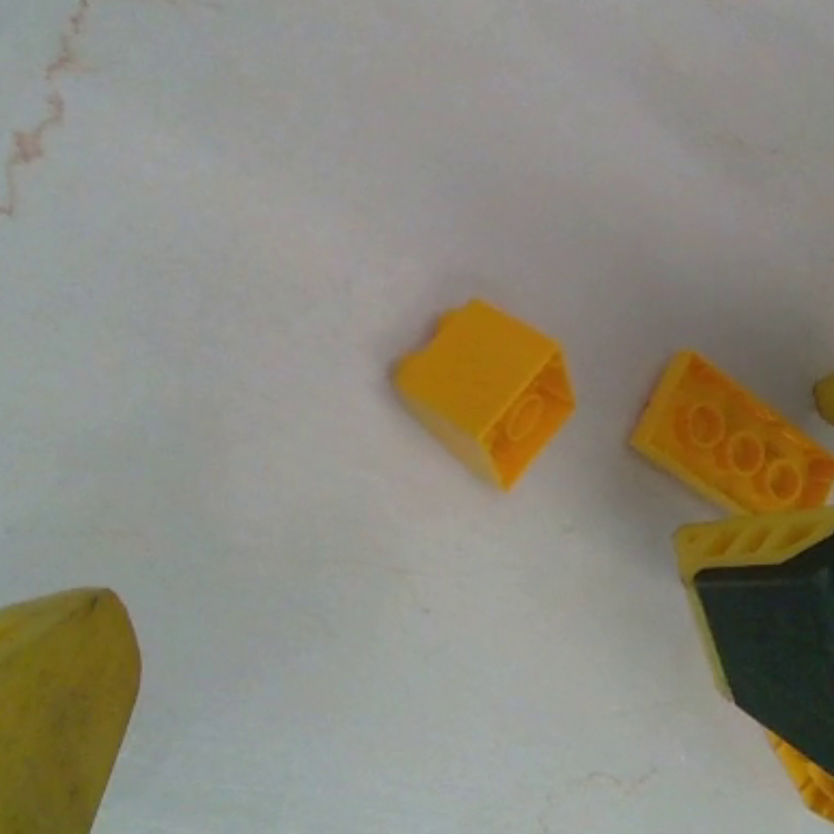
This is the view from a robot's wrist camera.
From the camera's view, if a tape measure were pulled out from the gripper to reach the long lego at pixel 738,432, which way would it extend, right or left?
Right
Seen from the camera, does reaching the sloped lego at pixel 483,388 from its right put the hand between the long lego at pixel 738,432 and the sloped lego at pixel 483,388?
Yes
